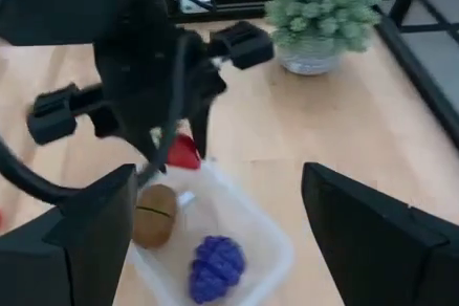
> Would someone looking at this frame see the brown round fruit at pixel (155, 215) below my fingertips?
Yes.
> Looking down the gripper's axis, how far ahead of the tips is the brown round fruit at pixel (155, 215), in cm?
18.6 cm.
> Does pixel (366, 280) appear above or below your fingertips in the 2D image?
Below.
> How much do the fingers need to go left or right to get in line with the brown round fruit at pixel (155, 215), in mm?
41 mm left.
